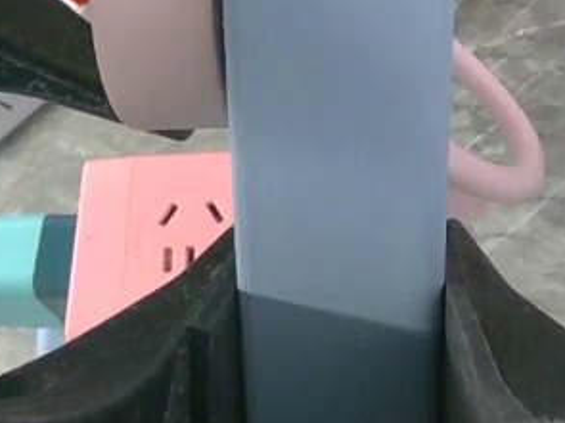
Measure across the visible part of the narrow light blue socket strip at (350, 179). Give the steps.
Physical size ≈ 2.6 cm
Opposite edges: (234, 179), (447, 179)
Size in pixels = 447 - 234 = 213 px
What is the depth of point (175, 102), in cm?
10.7
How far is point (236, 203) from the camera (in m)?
0.104
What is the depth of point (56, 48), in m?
0.160
